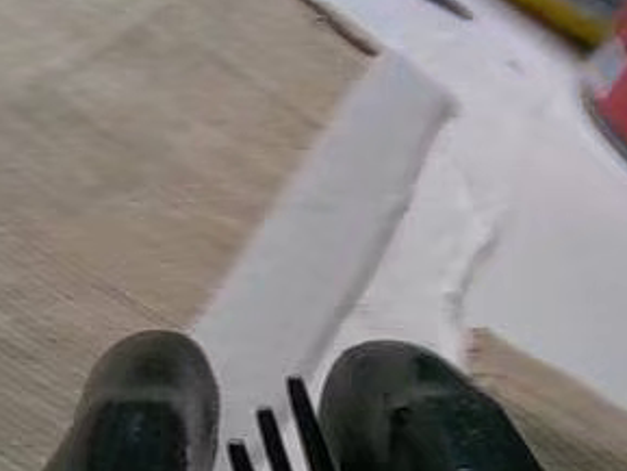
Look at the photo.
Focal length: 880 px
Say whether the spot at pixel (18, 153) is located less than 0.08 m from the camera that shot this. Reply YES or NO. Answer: NO.
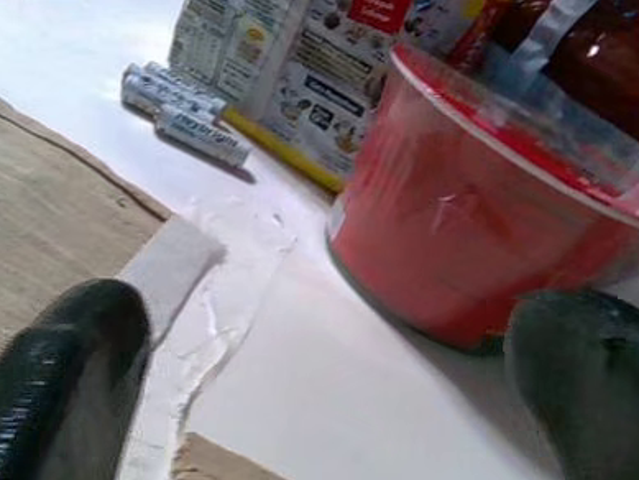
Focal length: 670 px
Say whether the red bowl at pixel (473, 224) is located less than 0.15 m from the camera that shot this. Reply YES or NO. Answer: NO.
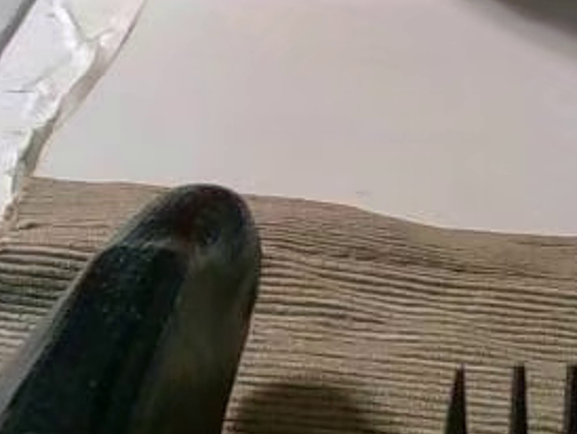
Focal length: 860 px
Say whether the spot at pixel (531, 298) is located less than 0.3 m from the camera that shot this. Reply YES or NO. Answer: YES.
